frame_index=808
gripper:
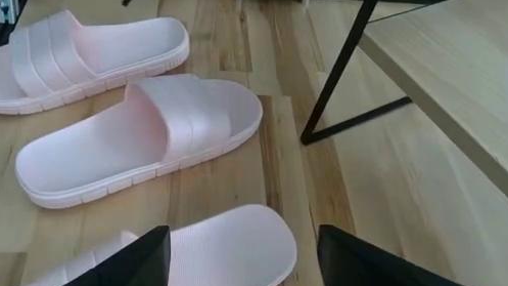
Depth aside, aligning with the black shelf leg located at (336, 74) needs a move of 10 cm to the right and 4 cm up.
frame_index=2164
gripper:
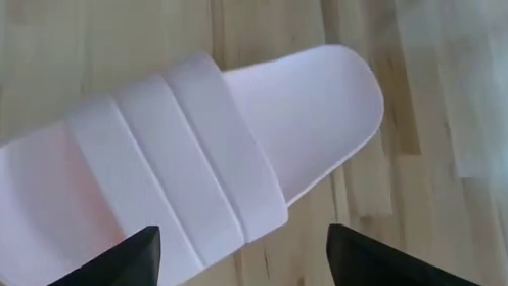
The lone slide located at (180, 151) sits 5 cm from the gripper's fingertips.
